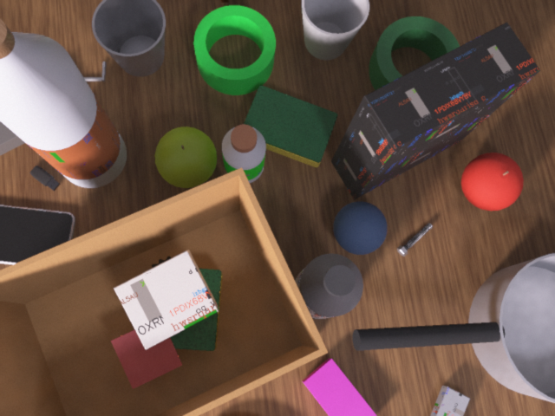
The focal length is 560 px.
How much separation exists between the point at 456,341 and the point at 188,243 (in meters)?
0.340

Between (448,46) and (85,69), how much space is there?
488 mm

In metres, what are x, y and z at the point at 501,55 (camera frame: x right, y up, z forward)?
(0.223, 0.152, 0.562)

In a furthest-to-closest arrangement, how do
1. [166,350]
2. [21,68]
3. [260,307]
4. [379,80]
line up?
1. [379,80]
2. [260,307]
3. [166,350]
4. [21,68]

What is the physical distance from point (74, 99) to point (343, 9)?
0.403 meters

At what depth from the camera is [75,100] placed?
0.524 meters

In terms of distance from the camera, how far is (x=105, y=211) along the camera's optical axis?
72.3 cm

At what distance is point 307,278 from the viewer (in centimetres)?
59.2

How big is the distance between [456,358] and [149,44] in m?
0.578

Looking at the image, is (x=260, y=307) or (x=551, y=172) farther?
(x=551, y=172)

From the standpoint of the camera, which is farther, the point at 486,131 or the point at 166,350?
the point at 486,131

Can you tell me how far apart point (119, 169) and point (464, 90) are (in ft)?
1.403

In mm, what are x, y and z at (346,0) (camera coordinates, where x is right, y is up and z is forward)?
(91, 274, 745)

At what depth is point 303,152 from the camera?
0.726 m

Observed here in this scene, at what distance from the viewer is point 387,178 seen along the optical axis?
2.372ft

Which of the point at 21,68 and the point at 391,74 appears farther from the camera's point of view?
the point at 391,74

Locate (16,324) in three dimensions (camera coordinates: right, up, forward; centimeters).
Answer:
(-29.5, -13.2, 63.8)

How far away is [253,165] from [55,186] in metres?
0.261

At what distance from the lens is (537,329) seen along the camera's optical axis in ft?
2.357

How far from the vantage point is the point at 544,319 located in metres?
0.722

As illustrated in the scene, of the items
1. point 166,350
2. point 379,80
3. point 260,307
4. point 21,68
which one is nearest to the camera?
point 21,68

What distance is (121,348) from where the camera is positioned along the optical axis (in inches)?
25.16

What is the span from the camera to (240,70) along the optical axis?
724 mm
